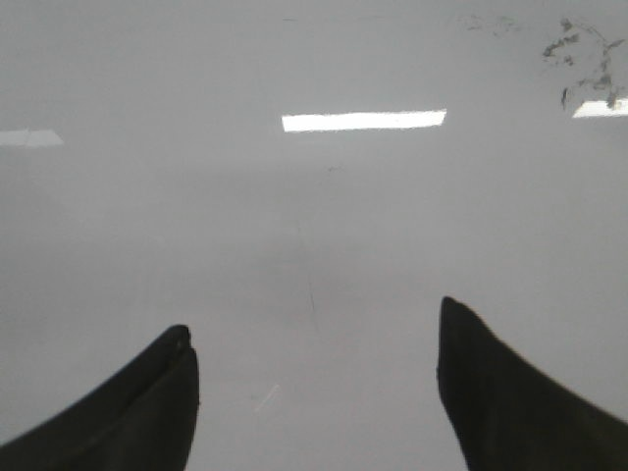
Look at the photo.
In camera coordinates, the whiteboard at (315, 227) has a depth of 333 mm.
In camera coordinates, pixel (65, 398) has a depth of 353 mm.
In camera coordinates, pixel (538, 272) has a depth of 330 mm.
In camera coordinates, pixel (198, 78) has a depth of 327 mm.
